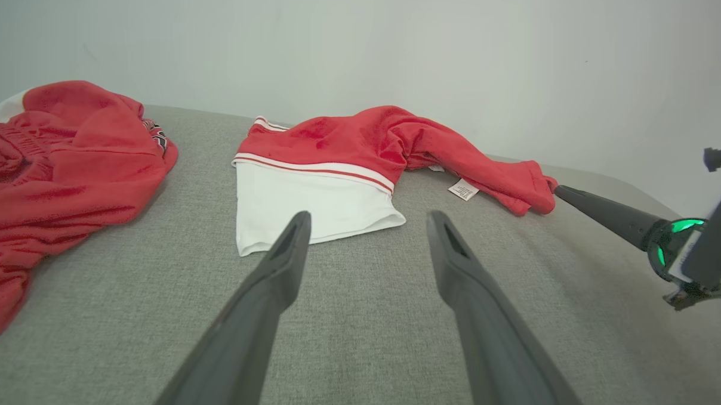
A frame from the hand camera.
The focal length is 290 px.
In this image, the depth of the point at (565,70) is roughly 60.5 centimeters.
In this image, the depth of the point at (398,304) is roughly 19.8 centimeters.
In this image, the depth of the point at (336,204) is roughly 25.6 centimeters.
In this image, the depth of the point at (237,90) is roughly 54.5 centimeters.
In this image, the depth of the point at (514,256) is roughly 26.1 centimeters.
